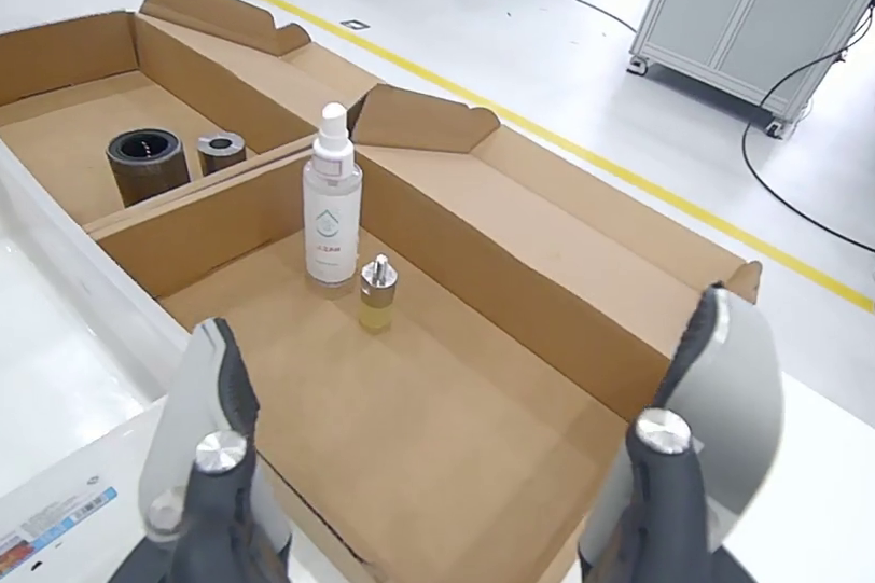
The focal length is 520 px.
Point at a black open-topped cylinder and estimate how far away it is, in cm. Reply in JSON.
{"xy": [143, 164], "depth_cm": 36.3}
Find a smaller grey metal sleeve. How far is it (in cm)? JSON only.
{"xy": [220, 155], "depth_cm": 41.8}
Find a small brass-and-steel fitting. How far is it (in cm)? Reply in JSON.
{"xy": [377, 294], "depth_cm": 36.1}
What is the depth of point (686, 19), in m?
2.603
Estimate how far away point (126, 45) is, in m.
0.552
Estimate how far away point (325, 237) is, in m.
0.372
